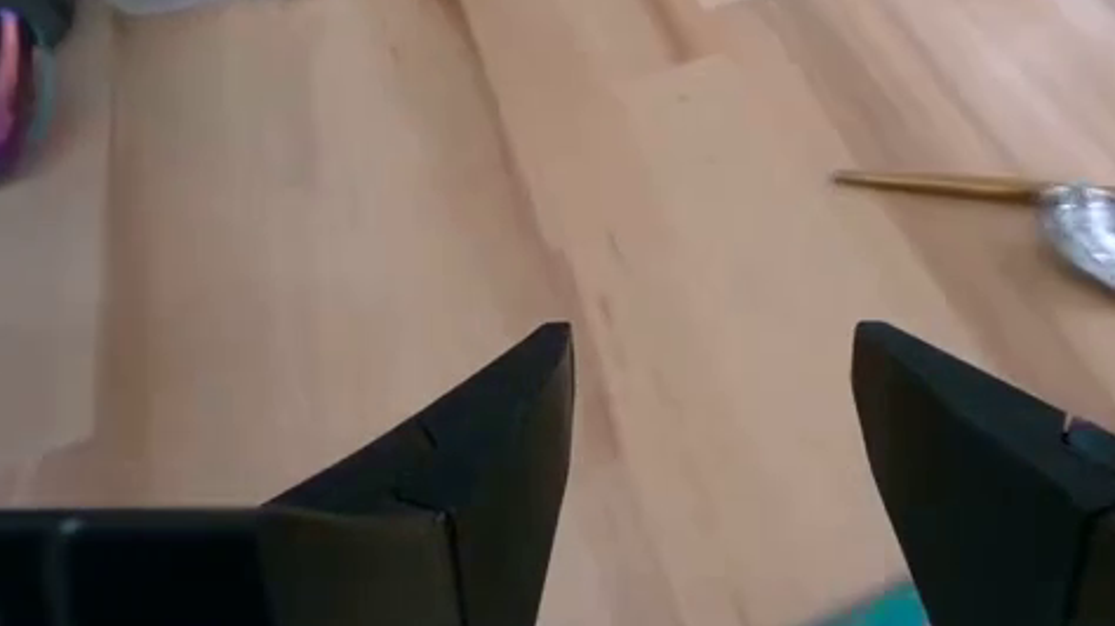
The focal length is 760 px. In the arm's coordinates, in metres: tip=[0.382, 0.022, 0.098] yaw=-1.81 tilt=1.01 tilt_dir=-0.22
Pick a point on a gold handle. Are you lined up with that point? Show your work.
Gold handle: pixel (996, 189)
Where the gripper would land if lowered straight down: (705, 548)
Offset right in the picture ~ 0.105 m
Offset up in the picture ~ 0.117 m
Picture right, in the arm's axes = (cos(yaw), sin(yaw)) = (cos(-1.81), sin(-1.81)) = (-0.237, -0.972)
Picture up, in the arm's axes = (-sin(yaw), cos(yaw)) = (0.972, -0.237)
Move = offset right * picture right + offset up * picture up = 0.105 * (-0.237, -0.972) + 0.117 * (0.972, -0.237) = (0.089, -0.130) m
Goal = tip + move = (0.382, 0.022) + (0.089, -0.130) = (0.471, -0.108) m
Length of the move = sqrt(0.089**2 + (-0.130)**2) = 0.158 m
Lined up (within 0.02 m)? 0.158 >= 0.02, so no
